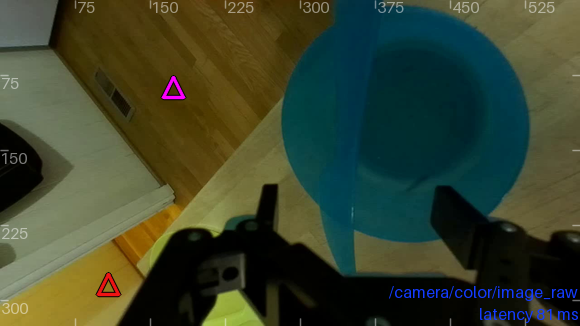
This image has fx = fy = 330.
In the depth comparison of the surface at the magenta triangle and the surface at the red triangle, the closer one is the surface at the magenta triangle.
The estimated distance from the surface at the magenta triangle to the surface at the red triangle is 1.5 m.
